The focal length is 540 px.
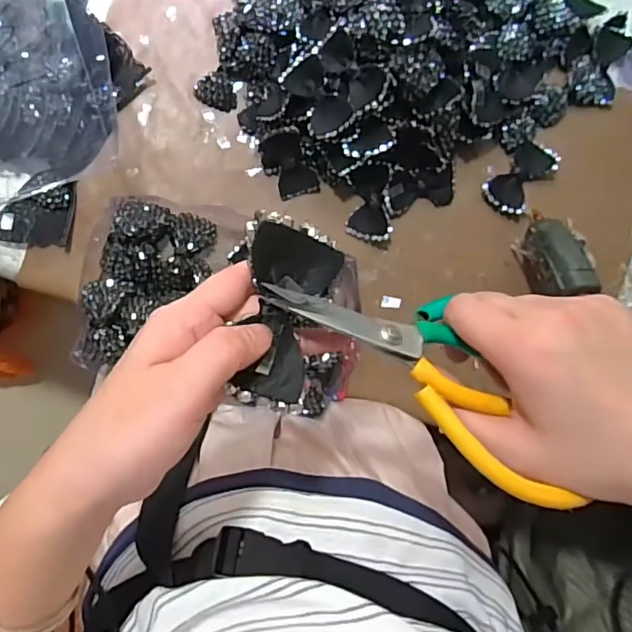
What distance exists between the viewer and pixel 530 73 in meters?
0.67

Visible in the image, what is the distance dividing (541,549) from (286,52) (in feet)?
3.80

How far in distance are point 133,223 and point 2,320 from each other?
0.80 m

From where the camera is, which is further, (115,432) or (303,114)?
(303,114)

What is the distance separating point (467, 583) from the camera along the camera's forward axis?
1.327 ft

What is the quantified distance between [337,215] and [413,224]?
0.09 m

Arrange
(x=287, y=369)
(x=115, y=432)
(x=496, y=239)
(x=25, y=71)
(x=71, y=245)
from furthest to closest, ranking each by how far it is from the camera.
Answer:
1. (x=496, y=239)
2. (x=71, y=245)
3. (x=25, y=71)
4. (x=287, y=369)
5. (x=115, y=432)

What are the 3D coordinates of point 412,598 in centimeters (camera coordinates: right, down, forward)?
(5.1, 16.5, 38.0)

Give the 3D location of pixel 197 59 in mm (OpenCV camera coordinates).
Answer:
(-151, -326, 628)

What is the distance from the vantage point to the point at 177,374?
232 mm

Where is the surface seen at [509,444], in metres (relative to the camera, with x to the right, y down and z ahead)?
(0.085, 0.055, 0.287)

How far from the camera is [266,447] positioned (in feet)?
1.53

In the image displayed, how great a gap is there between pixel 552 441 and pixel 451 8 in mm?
447

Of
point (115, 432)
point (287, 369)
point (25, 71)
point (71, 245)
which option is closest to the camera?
point (115, 432)

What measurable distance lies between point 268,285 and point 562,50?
23.75 inches

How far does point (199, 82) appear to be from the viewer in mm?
616

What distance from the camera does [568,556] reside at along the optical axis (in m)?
1.25

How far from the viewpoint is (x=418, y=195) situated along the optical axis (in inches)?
26.70

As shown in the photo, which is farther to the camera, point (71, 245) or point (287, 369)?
point (71, 245)

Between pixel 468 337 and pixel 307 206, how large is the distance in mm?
405

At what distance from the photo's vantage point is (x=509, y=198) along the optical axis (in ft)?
2.27

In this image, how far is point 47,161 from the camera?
1.988ft
